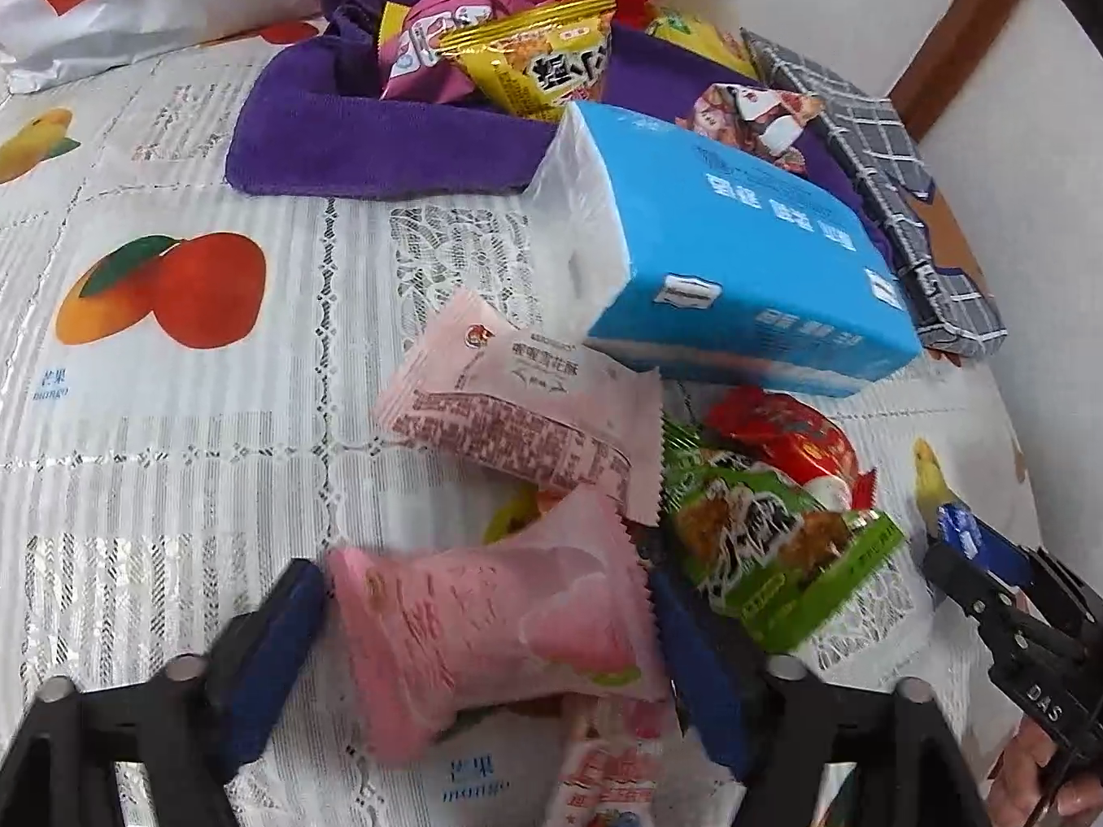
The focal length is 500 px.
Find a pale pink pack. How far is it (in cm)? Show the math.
Pixel: (516, 406)
Edges: (404, 356), (660, 442)
Apparent size = √((660 - 404)² + (442 - 356)²) = 270 px
Real size ≈ 7.7 cm
Depth = focal length × real size / apparent size = 500 × 7.7 / 270 = 14.3 cm
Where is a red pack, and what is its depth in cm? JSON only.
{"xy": [793, 440], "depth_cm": 13.9}
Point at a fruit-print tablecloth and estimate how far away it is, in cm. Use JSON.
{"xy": [88, 487], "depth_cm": 11.1}
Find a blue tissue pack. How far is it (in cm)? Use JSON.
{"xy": [721, 252], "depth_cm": 12.2}
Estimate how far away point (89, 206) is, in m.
0.146
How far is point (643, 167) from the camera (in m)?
0.127
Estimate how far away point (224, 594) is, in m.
0.111
